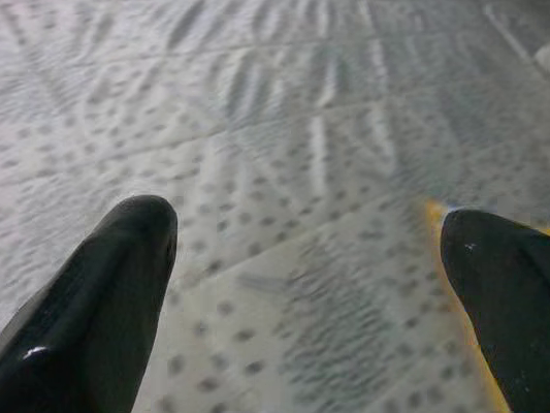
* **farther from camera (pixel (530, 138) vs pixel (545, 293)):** Pixel (530, 138)
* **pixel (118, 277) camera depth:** 6.9 centimetres
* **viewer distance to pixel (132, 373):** 7.6 centimetres
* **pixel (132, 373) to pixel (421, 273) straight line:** 23.7 centimetres
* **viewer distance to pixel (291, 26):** 46.4 centimetres
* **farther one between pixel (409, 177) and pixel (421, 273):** Pixel (409, 177)
